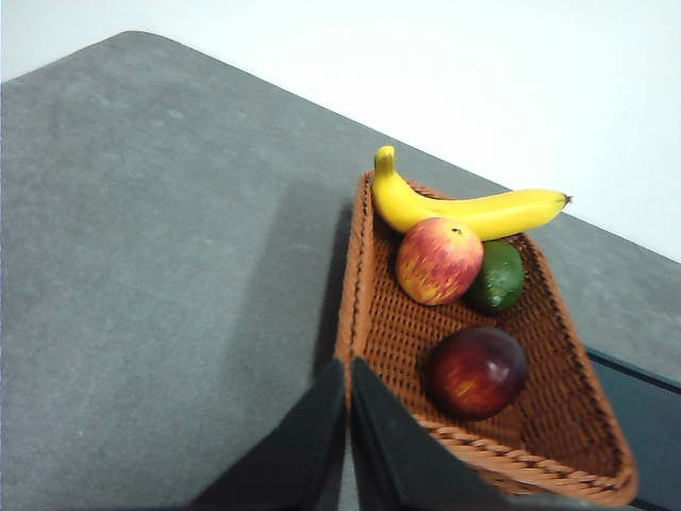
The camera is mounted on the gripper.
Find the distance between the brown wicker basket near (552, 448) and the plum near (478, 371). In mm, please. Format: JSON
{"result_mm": 84}
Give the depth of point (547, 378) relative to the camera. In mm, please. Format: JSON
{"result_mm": 369}
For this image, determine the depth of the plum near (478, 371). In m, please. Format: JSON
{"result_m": 0.310}
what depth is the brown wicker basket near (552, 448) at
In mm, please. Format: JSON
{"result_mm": 331}
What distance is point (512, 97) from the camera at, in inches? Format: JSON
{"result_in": 27.9}
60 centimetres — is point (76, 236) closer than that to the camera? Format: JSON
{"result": true}
